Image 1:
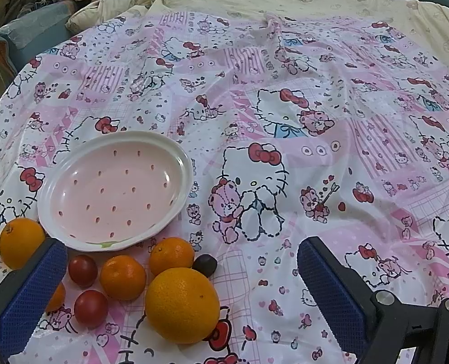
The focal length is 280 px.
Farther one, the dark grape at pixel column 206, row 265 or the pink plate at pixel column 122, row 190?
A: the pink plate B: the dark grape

A

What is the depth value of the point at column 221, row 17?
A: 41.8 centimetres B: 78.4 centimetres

B

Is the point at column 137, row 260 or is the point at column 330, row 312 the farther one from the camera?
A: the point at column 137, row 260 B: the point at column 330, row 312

A

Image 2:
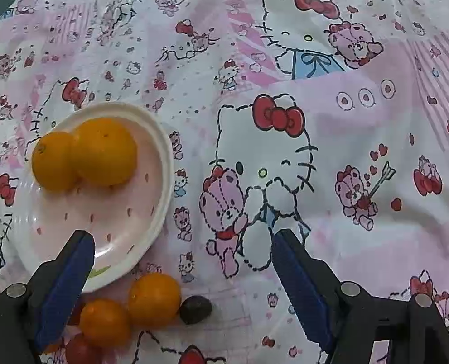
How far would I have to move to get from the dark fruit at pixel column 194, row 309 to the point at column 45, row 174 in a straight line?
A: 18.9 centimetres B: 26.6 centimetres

A

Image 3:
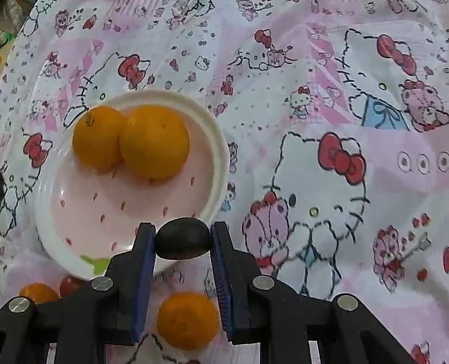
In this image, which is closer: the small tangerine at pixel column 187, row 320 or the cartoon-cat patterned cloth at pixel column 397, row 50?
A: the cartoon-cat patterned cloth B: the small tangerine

B

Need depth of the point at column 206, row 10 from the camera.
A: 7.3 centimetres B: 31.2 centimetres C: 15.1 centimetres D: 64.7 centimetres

B

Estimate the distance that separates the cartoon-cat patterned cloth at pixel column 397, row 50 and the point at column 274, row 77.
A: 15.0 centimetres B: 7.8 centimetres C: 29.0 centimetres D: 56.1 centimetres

A

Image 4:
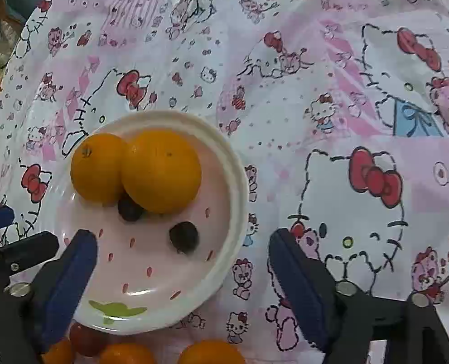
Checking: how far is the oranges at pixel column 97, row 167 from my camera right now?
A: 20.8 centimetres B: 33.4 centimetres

A

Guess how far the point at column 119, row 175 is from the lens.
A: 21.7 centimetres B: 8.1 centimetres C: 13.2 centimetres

A

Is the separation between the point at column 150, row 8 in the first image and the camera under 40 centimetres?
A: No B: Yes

A

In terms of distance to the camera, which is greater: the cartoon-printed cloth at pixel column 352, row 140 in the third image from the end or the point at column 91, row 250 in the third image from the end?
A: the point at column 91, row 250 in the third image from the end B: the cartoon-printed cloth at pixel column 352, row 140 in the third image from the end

B

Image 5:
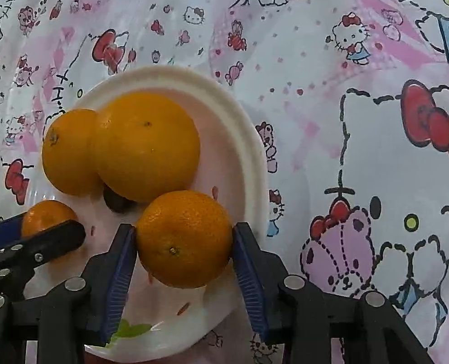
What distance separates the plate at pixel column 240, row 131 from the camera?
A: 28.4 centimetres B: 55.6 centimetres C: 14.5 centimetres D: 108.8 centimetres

C

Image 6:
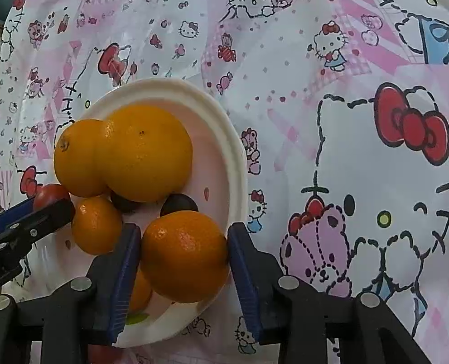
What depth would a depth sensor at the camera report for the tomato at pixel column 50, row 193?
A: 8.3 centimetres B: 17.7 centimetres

B

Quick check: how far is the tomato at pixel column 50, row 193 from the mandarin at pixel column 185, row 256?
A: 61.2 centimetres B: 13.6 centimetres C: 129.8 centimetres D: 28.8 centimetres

B

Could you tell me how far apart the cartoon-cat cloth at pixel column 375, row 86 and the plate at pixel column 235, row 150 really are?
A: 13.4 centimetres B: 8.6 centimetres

B

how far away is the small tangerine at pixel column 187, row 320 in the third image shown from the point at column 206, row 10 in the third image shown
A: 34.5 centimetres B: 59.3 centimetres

A

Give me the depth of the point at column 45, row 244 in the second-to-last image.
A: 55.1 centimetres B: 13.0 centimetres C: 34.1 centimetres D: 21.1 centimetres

B

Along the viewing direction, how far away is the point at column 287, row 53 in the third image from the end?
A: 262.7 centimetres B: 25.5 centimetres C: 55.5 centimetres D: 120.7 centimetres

B

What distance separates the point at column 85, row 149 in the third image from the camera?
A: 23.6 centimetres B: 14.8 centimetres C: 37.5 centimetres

A

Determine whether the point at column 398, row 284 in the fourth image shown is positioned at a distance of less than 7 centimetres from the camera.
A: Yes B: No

B

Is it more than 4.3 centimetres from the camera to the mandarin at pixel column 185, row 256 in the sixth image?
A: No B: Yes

B

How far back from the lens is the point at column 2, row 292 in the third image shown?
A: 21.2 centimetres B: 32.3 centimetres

A

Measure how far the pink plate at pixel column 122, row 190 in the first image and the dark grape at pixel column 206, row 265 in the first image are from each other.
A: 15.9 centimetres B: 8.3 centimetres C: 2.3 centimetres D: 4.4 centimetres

A

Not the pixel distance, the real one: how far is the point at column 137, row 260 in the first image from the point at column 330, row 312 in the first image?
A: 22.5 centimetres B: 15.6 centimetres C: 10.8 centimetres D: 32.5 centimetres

A

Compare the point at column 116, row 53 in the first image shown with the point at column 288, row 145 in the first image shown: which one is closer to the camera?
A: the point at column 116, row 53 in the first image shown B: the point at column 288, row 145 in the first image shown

B

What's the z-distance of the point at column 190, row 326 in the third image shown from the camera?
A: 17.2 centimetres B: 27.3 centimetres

A

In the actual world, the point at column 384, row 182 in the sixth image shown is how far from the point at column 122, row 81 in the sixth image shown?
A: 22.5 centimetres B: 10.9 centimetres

A

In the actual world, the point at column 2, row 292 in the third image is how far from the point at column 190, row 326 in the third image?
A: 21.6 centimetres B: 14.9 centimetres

A

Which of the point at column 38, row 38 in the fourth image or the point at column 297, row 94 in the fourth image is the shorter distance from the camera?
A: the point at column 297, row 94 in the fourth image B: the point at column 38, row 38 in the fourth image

A

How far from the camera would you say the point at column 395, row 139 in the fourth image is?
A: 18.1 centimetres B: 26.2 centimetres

A

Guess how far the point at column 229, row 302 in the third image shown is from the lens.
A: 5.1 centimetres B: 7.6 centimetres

B

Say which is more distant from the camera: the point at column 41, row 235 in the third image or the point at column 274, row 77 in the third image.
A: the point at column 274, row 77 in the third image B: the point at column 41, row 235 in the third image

A

